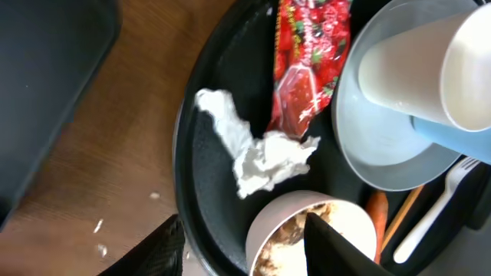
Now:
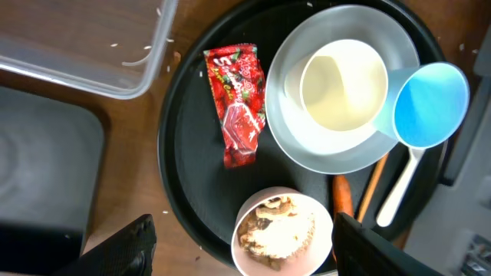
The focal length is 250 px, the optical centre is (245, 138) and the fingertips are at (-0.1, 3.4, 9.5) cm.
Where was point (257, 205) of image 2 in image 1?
[298, 212]
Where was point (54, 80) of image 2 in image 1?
out of view
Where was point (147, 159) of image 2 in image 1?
[154, 108]
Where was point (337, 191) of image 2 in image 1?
[375, 211]
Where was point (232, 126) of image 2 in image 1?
[286, 95]
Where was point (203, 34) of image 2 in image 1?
out of view
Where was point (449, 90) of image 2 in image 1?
out of view
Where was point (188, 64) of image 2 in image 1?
out of view
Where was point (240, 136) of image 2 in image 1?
[290, 111]
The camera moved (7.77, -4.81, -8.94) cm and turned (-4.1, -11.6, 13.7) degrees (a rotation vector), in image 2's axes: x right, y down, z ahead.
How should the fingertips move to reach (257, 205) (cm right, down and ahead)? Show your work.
Same point in image 1: (298, 212)
Lens distortion: small
Without the rotation = (298, 212) rotated by (4.1, 11.6, -13.7) degrees = (367, 176)
Shift in x = 367 - 257 = 110 px
Pixels from centre = 367 - 245 = 122 px
Depth = (focal length * move right - pixels from centre * move ahead) / shift = (250 * 7.77 - 122 * (-8.94)) / 110 = (1942.5 - (-1090.68)) / 110 = 3033.18 / 110 = 27.6 cm
Right of the camera = (x - centre x) * depth / focal length = (257 - 245) * 27.6 / 250 = 1.3 cm
Down from the camera = (y - centre y) * depth / focal length = (205 - 138) * 27.6 / 250 = 7.4 cm
From the fingertips = (right, down, depth) - fingertips = (1.3, 7.4, 27.6) - (-0.1, 3.4, 9.5) = (1.4, 4.0, 18.1) cm
Between the fingers? no
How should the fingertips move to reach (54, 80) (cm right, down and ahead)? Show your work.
Same point in image 1: out of view, so can't triangulate
Depth ≈ 16.8 cm
Right of the camera ≈ -13.0 cm
Down from the camera ≈ -4.0 cm
From the fingertips = (right, down, depth) - fingertips = (-13.0, -4.0, 16.8) - (-0.1, 3.4, 9.5) = (-12.9, -7.4, 7.3) cm
Between the fingers? no
